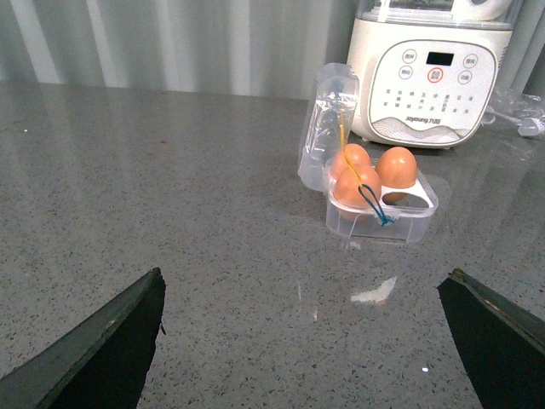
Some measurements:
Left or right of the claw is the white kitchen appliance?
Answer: That's right.
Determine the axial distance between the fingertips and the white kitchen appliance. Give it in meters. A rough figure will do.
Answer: 0.40m.
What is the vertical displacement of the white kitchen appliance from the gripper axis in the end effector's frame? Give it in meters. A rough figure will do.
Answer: 0.02m up relative to the gripper axis.
